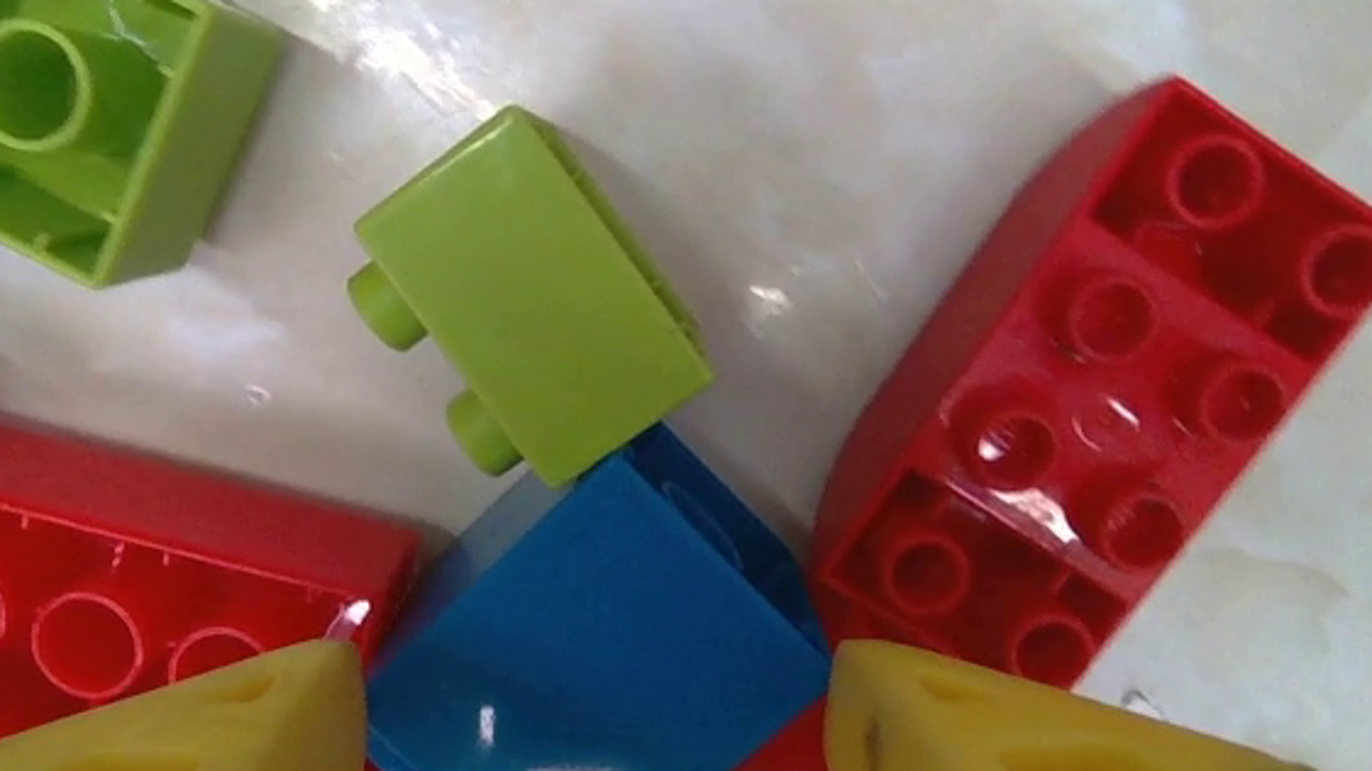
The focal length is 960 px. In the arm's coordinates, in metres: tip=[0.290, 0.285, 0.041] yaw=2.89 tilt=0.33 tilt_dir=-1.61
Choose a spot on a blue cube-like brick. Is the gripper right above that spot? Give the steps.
Blue cube-like brick: at (594, 635)
Going straight down, the gripper lands at: (603, 660)
Error right in the image ≈ -0.001 m
Error up in the image ≈ 0.003 m
Image right, in the arm's axes = (cos(yaw), sin(yaw)) = (cos(2.89), sin(2.89)) = (-0.969, 0.249)
Image up, in the arm's axes = (-sin(yaw), cos(yaw)) = (-0.249, -0.969)
Move = error right * image right + error up * image up = -0.001 * (-0.969, 0.249) + 0.003 * (-0.249, -0.969) = (0.000, -0.003) m
Target = tip + move = (0.290, 0.285) + (0.000, -0.003) = (0.290, 0.282) m
Distance to move = sqrt(0.000^2 + (-0.003)^2) = 0.003 m
Lined up (within 0.02 m)? 0.003 < 0.02, so yes
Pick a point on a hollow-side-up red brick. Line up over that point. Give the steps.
Hollow-side-up red brick: at (59, 584)
Going straight down, the gripper lands at: (603, 660)
Error right in the image ≈ -0.065 m
Error up in the image ≈ 0.002 m
Image right, in the arm's axes = (cos(yaw), sin(yaw)) = (cos(2.89), sin(2.89)) = (-0.969, 0.249)
Image up, in the arm's axes = (-sin(yaw), cos(yaw)) = (-0.249, -0.969)
Move = error right * image right + error up * image up = -0.065 * (-0.969, 0.249) + 0.002 * (-0.249, -0.969) = (0.062, -0.018) m
Target = tip + move = (0.290, 0.285) + (0.062, -0.018) = (0.352, 0.267) m
Distance to move = sqrt(0.062^2 + (-0.018)^2) = 0.065 m
Lined up before moving (within 0.02 m)? 0.065 >= 0.02, so no
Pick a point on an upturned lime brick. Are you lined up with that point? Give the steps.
Upturned lime brick: at (45, 71)
Going straight down, the gripper lands at: (603, 660)
Error right in the image ≈ -0.060 m
Error up in the image ≈ 0.061 m
Image right, in the arm's axes = (cos(yaw), sin(yaw)) = (cos(2.89), sin(2.89)) = (-0.969, 0.249)
Image up, in the arm's axes = (-sin(yaw), cos(yaw)) = (-0.249, -0.969)
Move = error right * image right + error up * image up = -0.060 * (-0.969, 0.249) + 0.061 * (-0.249, -0.969) = (0.043, -0.074) m
Target = tip + move = (0.290, 0.285) + (0.043, -0.074) = (0.333, 0.211) m
Distance to move = sqrt(0.043^2 + (-0.074)^2) = 0.086 m
Lined up (within 0.02 m)? 0.086 >= 0.02, so no
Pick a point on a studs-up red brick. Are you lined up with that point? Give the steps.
Studs-up red brick: at (1107, 391)
Going straight down, the gripper lands at: (603, 660)
Error right in the image ≈ 0.052 m
Error up in the image ≈ 0.028 m
Image right, in the arm's axes = (cos(yaw), sin(yaw)) = (cos(2.89), sin(2.89)) = (-0.969, 0.249)
Image up, in the arm's axes = (-sin(yaw), cos(yaw)) = (-0.249, -0.969)
Move = error right * image right + error up * image up = 0.052 * (-0.969, 0.249) + 0.028 * (-0.249, -0.969) = (-0.057, -0.014) m
Target = tip + move = (0.290, 0.285) + (-0.057, -0.014) = (0.233, 0.271) m
Distance to move = sqrt((-0.057)^2 + (-0.014)^2) = 0.059 m
Lined up (within 0.02 m)? 0.059 >= 0.02, so no
